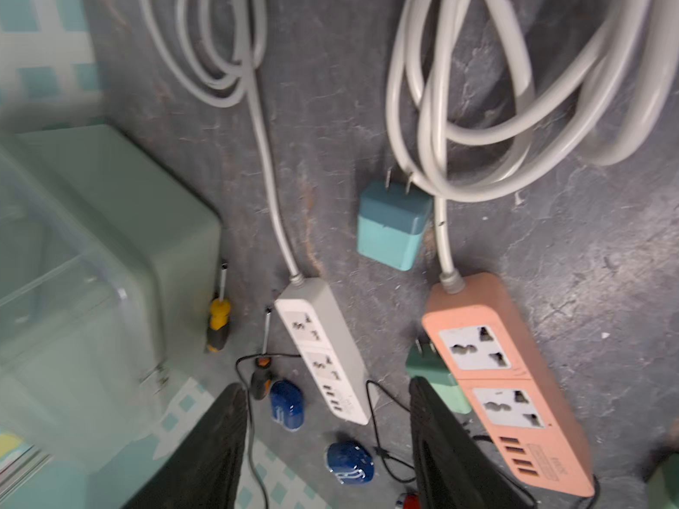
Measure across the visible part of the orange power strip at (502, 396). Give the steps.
Real size ≈ 5.7 cm
Edges: (476, 412), (549, 369)
Apparent size = sqrt((549 - 476)^2 + (412 - 369)^2) = 85 px
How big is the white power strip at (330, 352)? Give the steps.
Real size ≈ 16.2 cm
Edges: (297, 286), (365, 423)
Apparent size = sqrt((365 - 297)^2 + (423 - 286)^2) = 153 px
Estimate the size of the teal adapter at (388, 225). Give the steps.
Real size ≈ 5.0 cm
Edges: (377, 260), (401, 185)
Apparent size = sqrt((401 - 377)^2 + (260 - 185)^2) = 79 px
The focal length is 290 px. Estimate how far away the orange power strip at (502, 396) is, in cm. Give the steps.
Depth = focal length * real size / apparent size = 290 * 5.7 / 85 = 19.4 cm
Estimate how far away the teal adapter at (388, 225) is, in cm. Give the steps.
Depth = focal length * real size / apparent size = 290 * 5.0 / 79 = 18.4 cm
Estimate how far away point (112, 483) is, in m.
0.62
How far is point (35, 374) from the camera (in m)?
0.21
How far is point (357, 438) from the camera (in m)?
0.41
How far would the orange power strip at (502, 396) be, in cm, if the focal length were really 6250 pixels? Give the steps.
Depth = focal length * real size / apparent size = 6250 * 5.7 / 85 = 419.1 cm
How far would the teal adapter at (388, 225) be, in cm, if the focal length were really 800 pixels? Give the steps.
Depth = focal length * real size / apparent size = 800 * 5.0 / 79 = 50.6 cm
